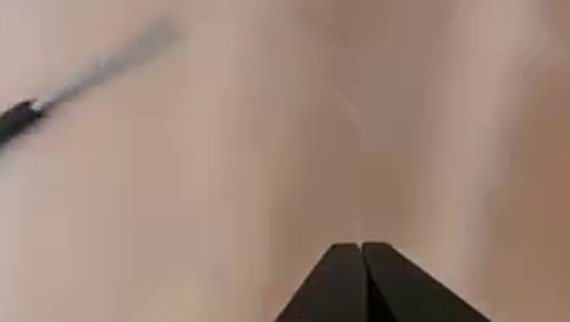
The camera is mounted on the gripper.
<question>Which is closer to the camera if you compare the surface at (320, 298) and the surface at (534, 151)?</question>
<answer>surface at (320, 298)</answer>
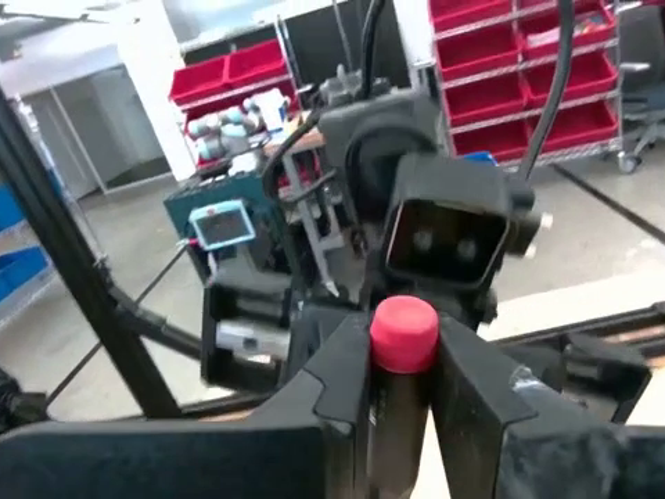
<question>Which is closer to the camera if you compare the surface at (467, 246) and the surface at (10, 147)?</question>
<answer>surface at (467, 246)</answer>
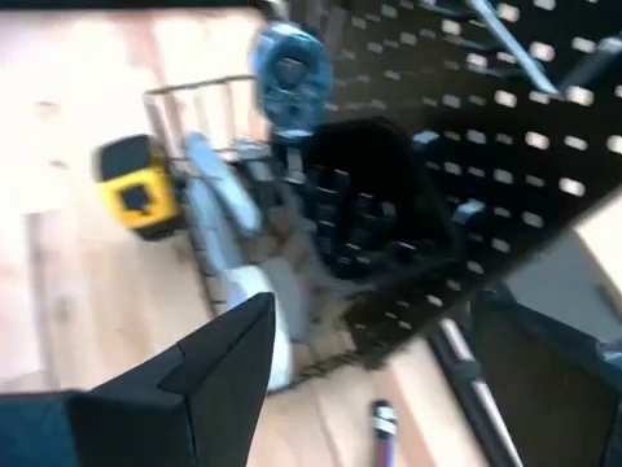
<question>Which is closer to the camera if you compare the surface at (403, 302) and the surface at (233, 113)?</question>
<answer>surface at (403, 302)</answer>
